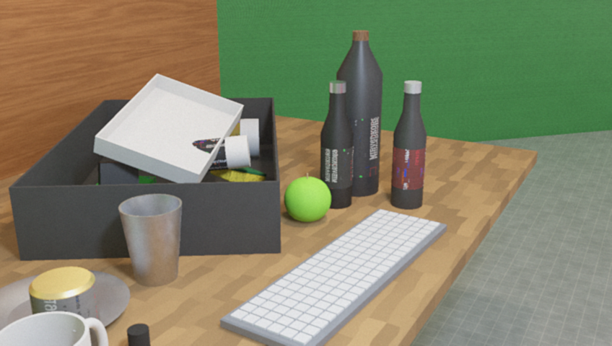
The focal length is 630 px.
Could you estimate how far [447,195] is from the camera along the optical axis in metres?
1.235

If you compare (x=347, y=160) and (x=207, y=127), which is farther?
(x=207, y=127)

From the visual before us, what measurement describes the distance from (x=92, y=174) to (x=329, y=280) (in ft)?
2.258

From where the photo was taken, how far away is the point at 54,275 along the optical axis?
0.675 metres

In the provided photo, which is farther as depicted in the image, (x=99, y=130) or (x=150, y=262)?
(x=99, y=130)

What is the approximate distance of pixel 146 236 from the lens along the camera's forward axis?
2.825 ft

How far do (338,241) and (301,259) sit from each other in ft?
0.223

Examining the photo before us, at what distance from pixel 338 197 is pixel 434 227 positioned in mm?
195

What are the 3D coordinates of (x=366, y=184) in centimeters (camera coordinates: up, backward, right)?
(-2.2, -122.3, 11.6)

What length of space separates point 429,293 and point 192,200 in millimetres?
374

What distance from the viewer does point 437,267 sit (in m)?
0.952

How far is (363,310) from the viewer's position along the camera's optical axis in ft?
2.750

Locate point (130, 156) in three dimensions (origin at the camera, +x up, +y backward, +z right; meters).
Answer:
(0.027, -1.064, -0.295)

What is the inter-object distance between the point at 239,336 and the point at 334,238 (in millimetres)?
310

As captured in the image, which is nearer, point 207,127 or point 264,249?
point 264,249

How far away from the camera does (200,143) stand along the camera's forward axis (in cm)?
116.8

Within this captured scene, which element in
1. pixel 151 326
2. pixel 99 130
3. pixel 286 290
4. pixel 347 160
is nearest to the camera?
pixel 151 326

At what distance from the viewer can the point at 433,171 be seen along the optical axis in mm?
1375

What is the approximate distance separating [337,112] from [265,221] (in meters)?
0.262

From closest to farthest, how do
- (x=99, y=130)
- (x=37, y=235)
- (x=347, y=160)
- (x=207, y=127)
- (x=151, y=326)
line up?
(x=151, y=326) → (x=37, y=235) → (x=347, y=160) → (x=207, y=127) → (x=99, y=130)

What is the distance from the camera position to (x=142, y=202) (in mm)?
924

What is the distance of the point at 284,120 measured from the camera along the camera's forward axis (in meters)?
1.800

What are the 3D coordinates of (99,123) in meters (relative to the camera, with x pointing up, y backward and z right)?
(0.112, -1.438, -0.467)
